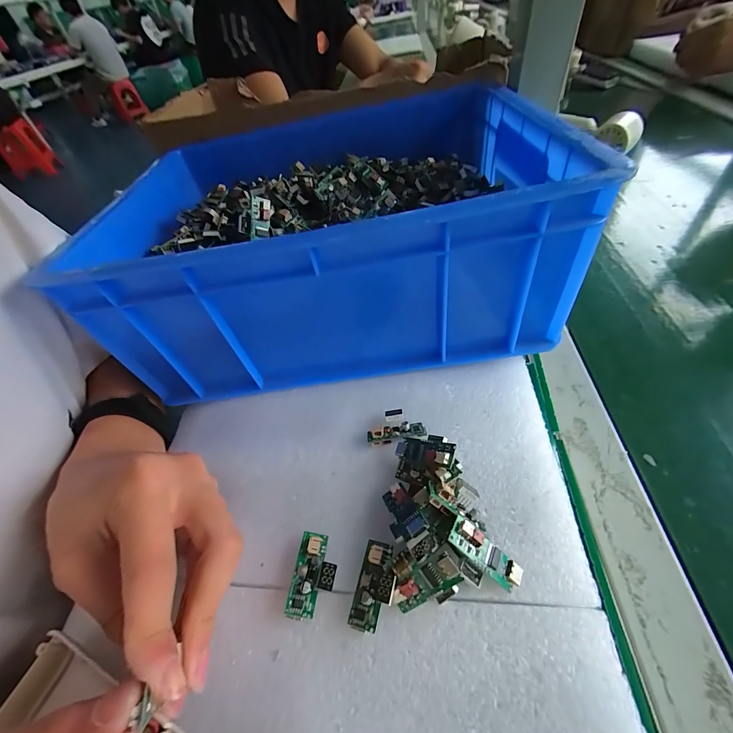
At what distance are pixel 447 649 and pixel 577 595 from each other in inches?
2.56

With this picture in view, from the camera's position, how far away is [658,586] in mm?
180

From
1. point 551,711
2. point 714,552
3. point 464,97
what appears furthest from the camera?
point 464,97

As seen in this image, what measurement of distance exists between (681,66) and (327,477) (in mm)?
1071

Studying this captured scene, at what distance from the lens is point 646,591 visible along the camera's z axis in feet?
0.586

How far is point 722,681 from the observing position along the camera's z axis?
15.5 cm

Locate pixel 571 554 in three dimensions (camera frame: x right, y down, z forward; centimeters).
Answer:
(10.2, 9.4, 16.6)

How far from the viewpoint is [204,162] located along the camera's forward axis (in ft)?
1.180

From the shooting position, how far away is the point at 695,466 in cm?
22.1

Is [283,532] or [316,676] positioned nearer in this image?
[316,676]

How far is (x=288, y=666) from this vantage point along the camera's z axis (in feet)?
0.508

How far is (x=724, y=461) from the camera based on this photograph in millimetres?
220

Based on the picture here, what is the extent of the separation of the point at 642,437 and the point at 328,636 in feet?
0.798

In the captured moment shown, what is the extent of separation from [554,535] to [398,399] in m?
0.120

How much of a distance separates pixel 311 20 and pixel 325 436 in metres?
1.036

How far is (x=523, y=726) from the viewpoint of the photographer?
0.435 feet

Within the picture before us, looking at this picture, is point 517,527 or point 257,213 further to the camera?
point 257,213

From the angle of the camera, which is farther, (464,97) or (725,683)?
(464,97)

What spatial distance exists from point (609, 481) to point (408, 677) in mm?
169

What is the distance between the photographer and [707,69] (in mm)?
656

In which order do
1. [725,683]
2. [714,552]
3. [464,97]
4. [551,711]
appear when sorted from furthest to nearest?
[464,97] > [714,552] > [725,683] > [551,711]

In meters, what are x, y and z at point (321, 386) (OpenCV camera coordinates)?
(-0.035, 0.015, 0.262)

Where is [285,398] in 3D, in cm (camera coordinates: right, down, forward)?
(-6.4, 2.5, 26.2)
